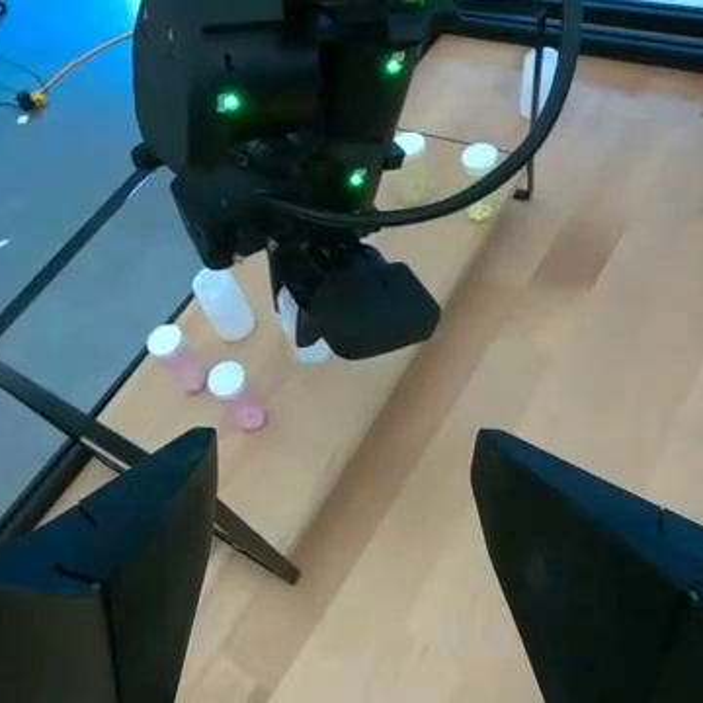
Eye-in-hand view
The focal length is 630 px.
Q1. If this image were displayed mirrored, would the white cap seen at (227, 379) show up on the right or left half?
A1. right

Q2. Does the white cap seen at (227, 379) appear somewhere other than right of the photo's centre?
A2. yes

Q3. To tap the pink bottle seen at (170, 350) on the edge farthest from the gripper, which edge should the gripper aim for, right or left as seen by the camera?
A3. left

